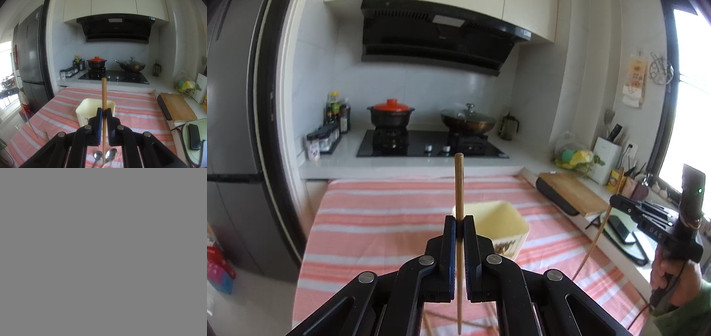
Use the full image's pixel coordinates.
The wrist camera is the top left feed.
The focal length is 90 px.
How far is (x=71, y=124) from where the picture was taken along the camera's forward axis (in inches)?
16.56

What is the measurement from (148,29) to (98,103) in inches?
41.55

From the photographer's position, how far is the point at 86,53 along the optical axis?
4.291ft

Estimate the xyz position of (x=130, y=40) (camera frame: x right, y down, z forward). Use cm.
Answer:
(36.2, -59.4, 103.7)

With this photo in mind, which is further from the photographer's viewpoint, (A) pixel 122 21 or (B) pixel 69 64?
(B) pixel 69 64

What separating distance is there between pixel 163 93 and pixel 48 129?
0.84m

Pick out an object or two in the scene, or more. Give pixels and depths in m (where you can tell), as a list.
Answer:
- wooden cutting board [177,106]: 0.397 m
- fridge [30,57]
- wok [132,65]: 0.849 m
- hob [113,77]: 0.957 m
- red-lidded pot [97,63]: 0.988 m
- phone [194,135]

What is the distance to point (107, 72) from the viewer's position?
115.6 cm

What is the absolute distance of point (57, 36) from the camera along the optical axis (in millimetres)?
794

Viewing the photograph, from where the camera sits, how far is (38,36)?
0.68 metres

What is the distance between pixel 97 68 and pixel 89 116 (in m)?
0.78

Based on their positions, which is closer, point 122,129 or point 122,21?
point 122,129

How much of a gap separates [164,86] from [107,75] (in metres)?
0.68

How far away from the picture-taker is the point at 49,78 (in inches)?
32.79

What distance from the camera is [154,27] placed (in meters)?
0.92

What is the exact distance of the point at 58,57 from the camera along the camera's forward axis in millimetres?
894

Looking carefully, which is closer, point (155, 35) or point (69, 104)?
point (69, 104)

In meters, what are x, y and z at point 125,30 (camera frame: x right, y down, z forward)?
(0.278, -0.688, 0.922)
